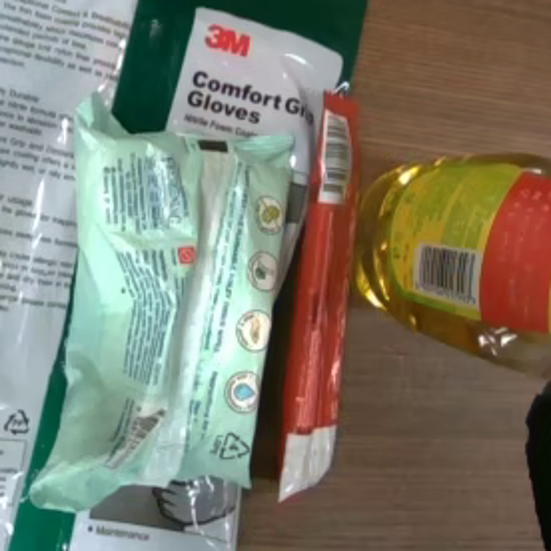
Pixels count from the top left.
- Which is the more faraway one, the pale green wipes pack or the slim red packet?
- the slim red packet
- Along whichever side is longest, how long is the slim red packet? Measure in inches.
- 6 inches
